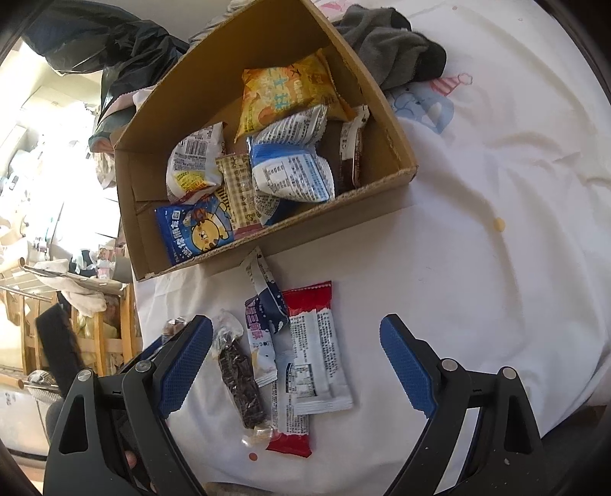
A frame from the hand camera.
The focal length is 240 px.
Which is at a greater distance from the camera, the white stick packet seen at (255, 267) or the red-and-white bar seen at (317, 354)? the white stick packet
i need the depth for the navy packet seen at (267, 304)
(Unit: m) 0.202 m
distance from camera to point (241, 289) (m)? 0.243 m
Compute the depth of point (116, 326) in camera coordinates. (Unit: m) 1.538 m
How far does the camera sit from point (130, 388) (m)? 0.053 m
